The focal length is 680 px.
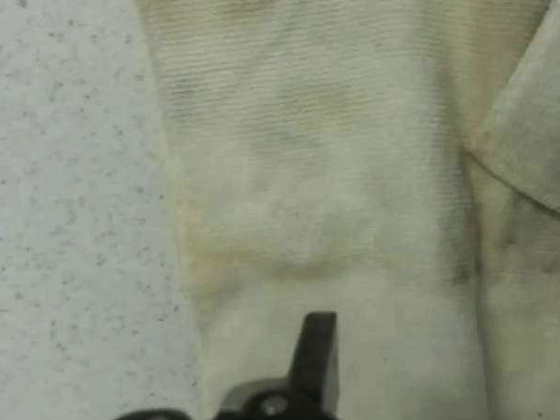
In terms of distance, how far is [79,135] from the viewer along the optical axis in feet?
0.84

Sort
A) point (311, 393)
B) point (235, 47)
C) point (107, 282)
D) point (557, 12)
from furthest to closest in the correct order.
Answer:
1. point (107, 282)
2. point (235, 47)
3. point (557, 12)
4. point (311, 393)

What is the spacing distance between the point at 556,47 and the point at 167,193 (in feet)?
0.47

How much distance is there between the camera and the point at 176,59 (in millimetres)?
245

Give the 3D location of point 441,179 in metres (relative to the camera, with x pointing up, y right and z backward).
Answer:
(0.011, 0.058, -0.240)

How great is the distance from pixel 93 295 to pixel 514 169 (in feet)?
0.53

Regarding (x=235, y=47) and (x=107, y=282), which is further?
(x=107, y=282)

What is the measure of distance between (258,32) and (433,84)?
6.2cm

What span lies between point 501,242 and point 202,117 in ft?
0.38

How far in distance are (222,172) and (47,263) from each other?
0.242 feet

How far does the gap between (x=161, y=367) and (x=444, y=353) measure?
10.9 centimetres

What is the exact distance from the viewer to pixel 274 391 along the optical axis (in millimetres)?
118

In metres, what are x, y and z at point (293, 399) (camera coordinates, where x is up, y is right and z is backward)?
(-0.032, 0.002, -0.117)

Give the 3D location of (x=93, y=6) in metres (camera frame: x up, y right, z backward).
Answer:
(0.068, -0.061, -0.245)

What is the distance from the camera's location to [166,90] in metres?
0.25

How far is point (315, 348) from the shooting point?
0.447ft

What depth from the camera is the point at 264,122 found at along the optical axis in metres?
0.24

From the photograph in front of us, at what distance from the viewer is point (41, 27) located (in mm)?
249

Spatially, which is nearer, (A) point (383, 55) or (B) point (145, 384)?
(A) point (383, 55)

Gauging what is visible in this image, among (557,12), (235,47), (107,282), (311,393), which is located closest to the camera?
(311,393)

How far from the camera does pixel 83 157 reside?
0.842 feet

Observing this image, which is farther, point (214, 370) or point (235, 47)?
point (214, 370)

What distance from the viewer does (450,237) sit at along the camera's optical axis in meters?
0.24
